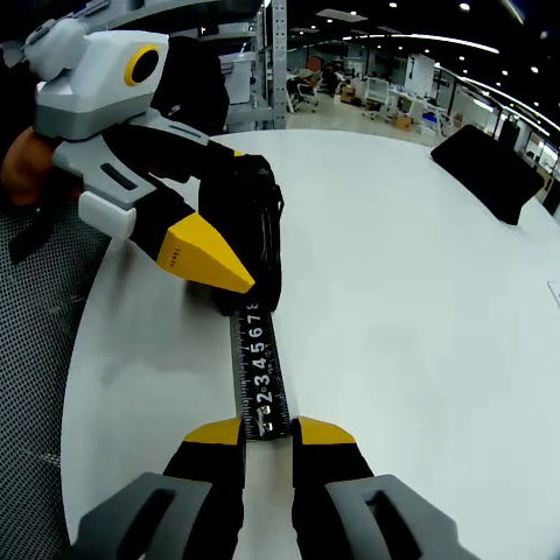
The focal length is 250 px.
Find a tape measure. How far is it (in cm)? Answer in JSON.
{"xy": [265, 414], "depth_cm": 10.9}
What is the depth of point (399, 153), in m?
0.358
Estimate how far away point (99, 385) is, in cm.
13.6
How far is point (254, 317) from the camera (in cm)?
15.8
